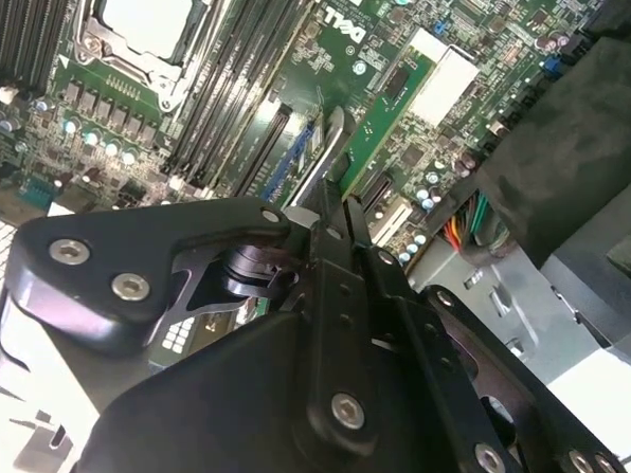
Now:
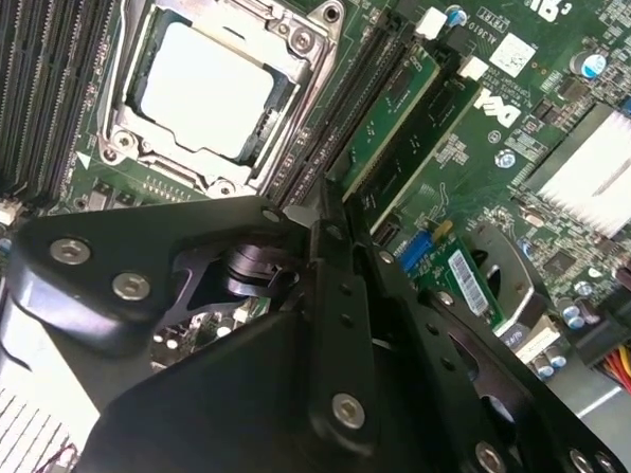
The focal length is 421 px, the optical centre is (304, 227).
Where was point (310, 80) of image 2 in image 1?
[218, 3]
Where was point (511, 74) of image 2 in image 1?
[355, 3]
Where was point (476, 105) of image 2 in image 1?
[335, 26]
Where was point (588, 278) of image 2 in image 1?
[435, 169]
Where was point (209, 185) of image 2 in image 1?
[152, 81]
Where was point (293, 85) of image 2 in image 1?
[206, 6]
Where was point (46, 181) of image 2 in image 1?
[36, 75]
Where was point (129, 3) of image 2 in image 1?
out of view
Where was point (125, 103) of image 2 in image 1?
[92, 15]
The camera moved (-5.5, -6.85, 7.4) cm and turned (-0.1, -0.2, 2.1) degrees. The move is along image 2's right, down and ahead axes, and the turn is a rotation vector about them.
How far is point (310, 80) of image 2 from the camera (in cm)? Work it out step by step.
In image 1: (218, 3)
Lens distortion: small
Without the rotation = (218, 3) rotated by (0.1, 0.2, -2.1) degrees = (211, 5)
Shift in x = 211 - 310 = -99 px
Pixels from centre = 211 - 304 = -93 px
Depth = (focal length * move right - pixels from centre * move ahead) / shift = (421 * (-5.5) - (-93) * 7.4) / (-99) = (-2315.5 - (-688.2)) / (-99) = -1627.3 / (-99) = 16.4 cm
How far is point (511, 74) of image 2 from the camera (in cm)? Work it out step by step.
In image 1: (355, 3)
Lens distortion: small
Without the rotation = (355, 3) rotated by (0.1, 0.2, -2.1) degrees = (348, 0)
Shift in x = 348 - 511 = -163 px
Pixels from centre = 348 - 304 = 44 px
Depth = (focal length * move right - pixels from centre * move ahead) / shift = (421 * (-5.5) - 44 * 7.4) / (-163) = (-2315.5 - 325.6) / (-163) = -2641.1 / (-163) = 16.2 cm
